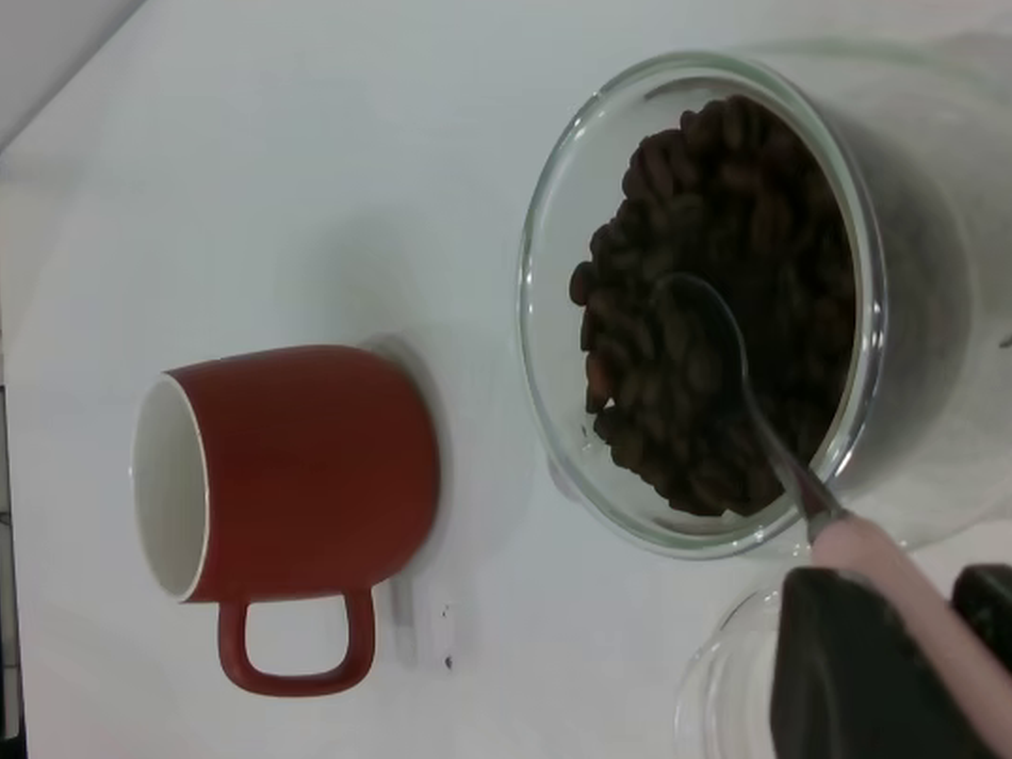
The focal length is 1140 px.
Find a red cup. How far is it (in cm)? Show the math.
Location: (283, 466)
Edge pixels: (271, 350), (310, 693)
Span in the image = √((310 - 271)² + (693 - 350)²) = 345 px
True span ≈ 12.0 cm
Distance from the camera = focal length · true span / span in the image = 1140 · 12.0 / 345 = 39.7 cm
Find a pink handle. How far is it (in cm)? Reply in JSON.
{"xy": [1009, 720], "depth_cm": 11.3}
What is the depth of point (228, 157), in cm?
55.2
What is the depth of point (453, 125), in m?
0.391
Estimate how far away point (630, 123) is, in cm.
22.4
